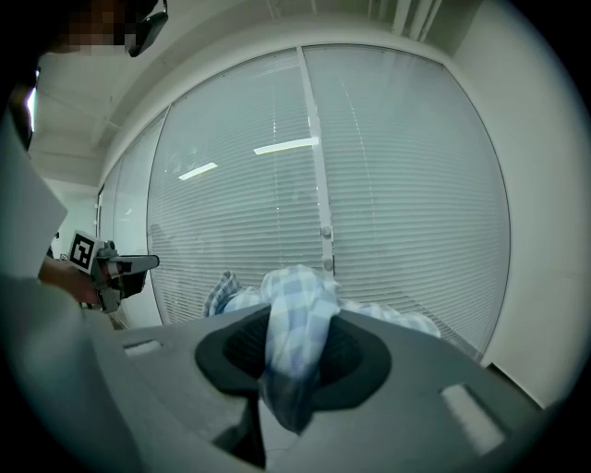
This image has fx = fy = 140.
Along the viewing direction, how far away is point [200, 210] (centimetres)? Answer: Close to 58.7 centimetres.
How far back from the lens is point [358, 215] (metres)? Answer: 0.457 metres, roughly.
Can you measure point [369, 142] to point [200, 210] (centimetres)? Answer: Best guess: 79.1 centimetres.
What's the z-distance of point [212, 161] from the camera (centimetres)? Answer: Depth: 57.4 centimetres.
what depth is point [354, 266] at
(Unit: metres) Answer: About 0.459 metres from the camera.
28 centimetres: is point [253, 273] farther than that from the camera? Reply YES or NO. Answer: YES.
